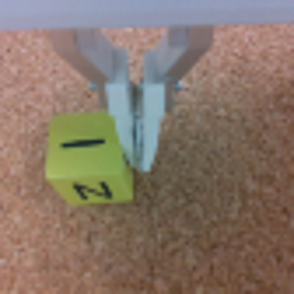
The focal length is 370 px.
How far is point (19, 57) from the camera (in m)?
0.246
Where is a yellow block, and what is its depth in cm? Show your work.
Location: (85, 162)
Opposite edges: (47, 159), (124, 159)
Size in the image = 124 - 47 = 77 px
Real size ≈ 3.4 cm
Distance = focal length * real size / size in the image = 370 * 3.4 / 77 = 16.3 cm
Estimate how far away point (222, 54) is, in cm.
23.1
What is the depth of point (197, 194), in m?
0.190
